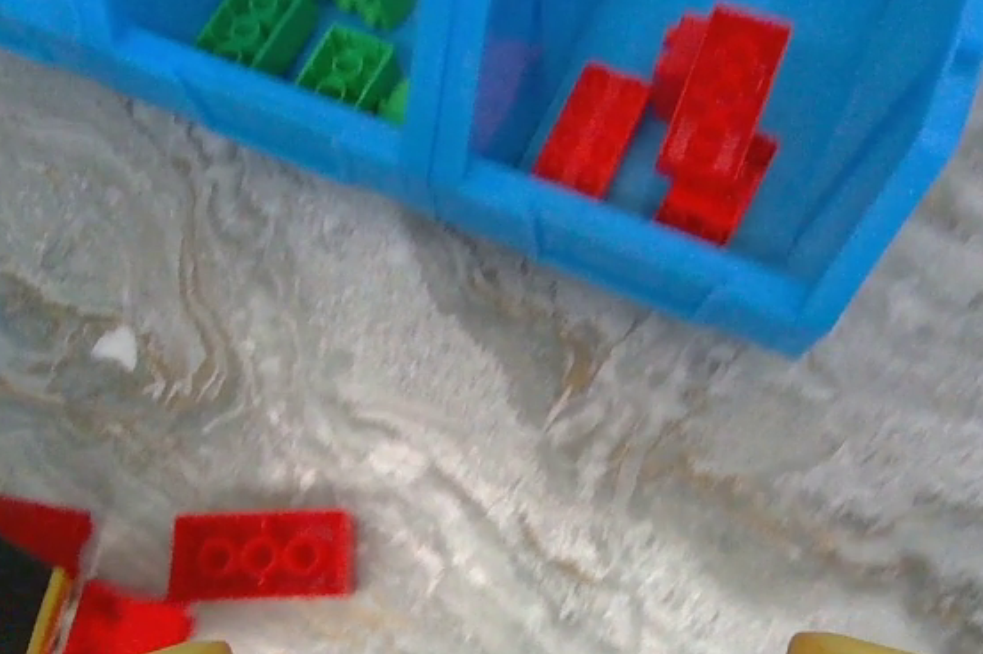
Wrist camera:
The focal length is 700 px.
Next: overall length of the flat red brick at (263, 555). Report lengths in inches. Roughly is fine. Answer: 3
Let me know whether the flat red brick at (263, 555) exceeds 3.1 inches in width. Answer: no
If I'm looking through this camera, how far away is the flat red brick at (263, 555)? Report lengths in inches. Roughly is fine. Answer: 10
